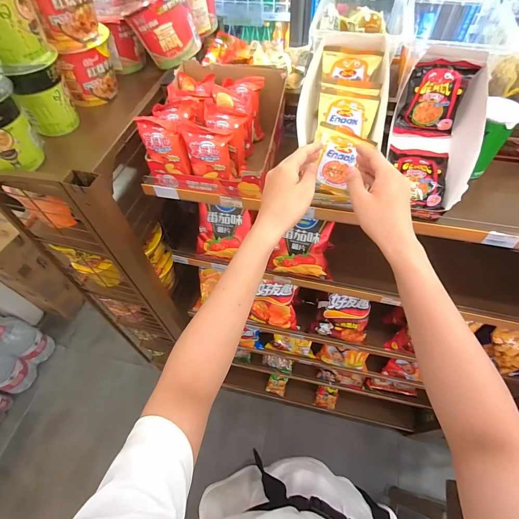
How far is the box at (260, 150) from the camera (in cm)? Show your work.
Endpoints: (241, 64), (219, 196)
Physical span: about 24.2 cm
Apparent span = sqrt((241 - 219)^2 + (196 - 64)^2) = 134 px
Focal length: about 310 px
Depth = focal length * physical span / apparent span = 310 * 24.2 / 134 = 56.0 cm
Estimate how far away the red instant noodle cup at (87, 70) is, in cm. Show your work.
Endpoints: (98, 22), (98, 106)
Physical span: about 16.9 cm
Apparent span = 106 - 22 = 84 px
Depth = focal length * physical span / apparent span = 310 * 16.9 / 84 = 62.4 cm
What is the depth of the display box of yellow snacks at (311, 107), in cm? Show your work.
Endpoints: (354, 32), (327, 205)
Physical span: about 28.9 cm
Apparent span = sqrt((354 - 327)^2 + (205 - 32)^2) = 175 px
Depth = focal length * physical span / apparent span = 310 * 28.9 / 175 = 51.2 cm
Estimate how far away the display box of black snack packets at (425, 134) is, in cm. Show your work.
Endpoints: (453, 46), (420, 217)
Physical span: about 26.4 cm
Apparent span = sqrt((453 - 420)^2 + (217 - 46)^2) = 174 px
Depth = focal length * physical span / apparent span = 310 * 26.4 / 174 = 47.0 cm
